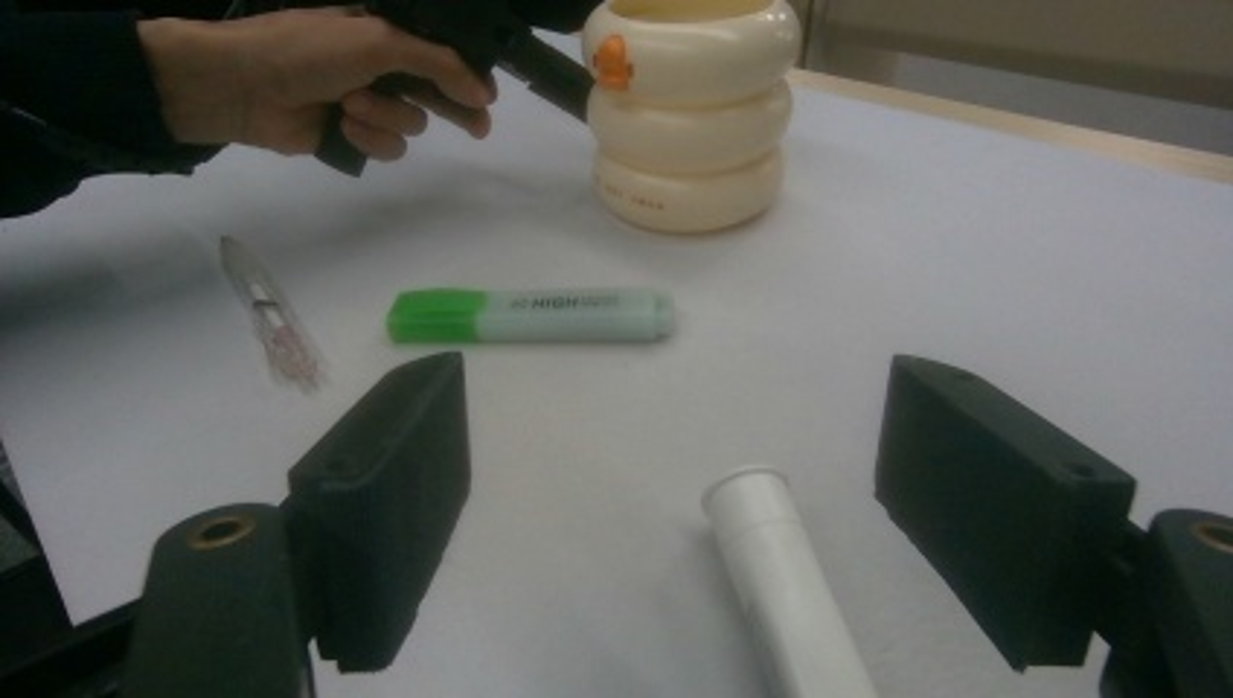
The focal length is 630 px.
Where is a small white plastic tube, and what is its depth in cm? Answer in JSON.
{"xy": [809, 661], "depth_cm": 14.3}
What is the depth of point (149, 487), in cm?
22.0
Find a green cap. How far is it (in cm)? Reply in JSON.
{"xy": [434, 312], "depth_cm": 26.8}
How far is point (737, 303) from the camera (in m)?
0.282
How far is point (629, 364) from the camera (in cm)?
25.5
